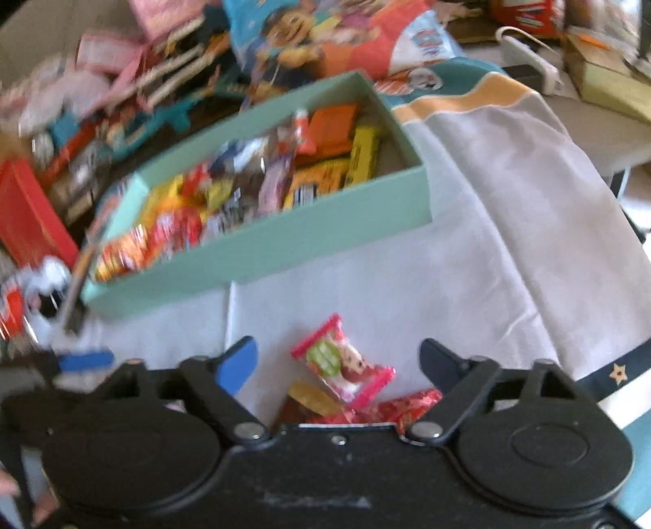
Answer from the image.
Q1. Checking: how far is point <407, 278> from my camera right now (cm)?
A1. 21.9 cm

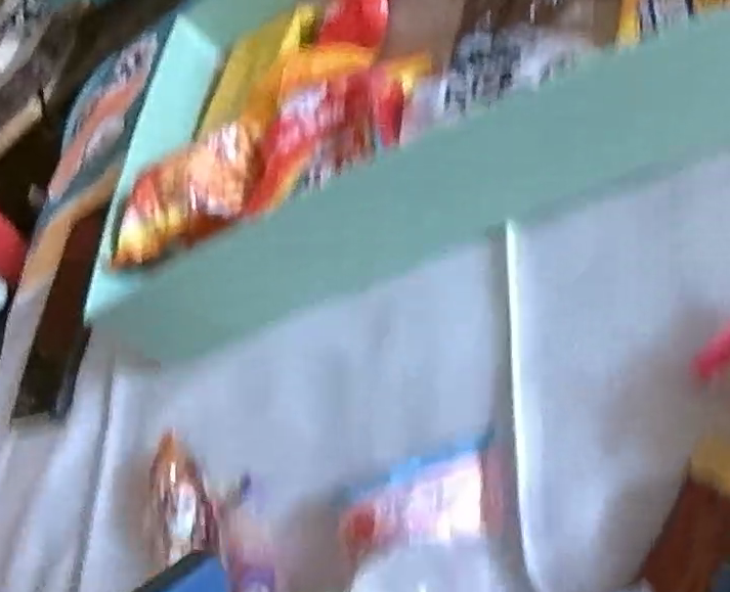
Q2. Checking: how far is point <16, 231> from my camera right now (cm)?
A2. 87.1 cm

